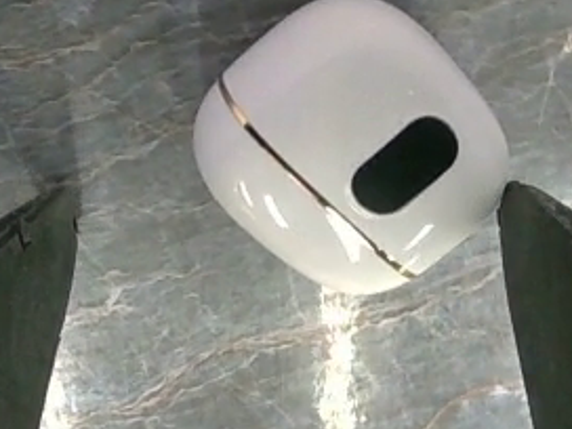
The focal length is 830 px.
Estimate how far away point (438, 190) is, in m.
0.14
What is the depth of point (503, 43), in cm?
15.4
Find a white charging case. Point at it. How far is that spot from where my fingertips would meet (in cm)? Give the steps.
Where the fingertips would meet: pixel (287, 211), depth ≈ 14.9 cm
White charging case: pixel (348, 141), depth ≈ 13.0 cm
Ahead = object depth - fingertip depth = 13.0 - 14.9 = -1.9 cm
Right of the fingertips ≈ 1.0 cm
Down from the fingertips ≈ -1.3 cm
Distance = √(ahead² + right² + down²) = √((-1.9)² + 1.0² + (-1.3)²) = 2.5 cm
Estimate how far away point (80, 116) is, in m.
0.14
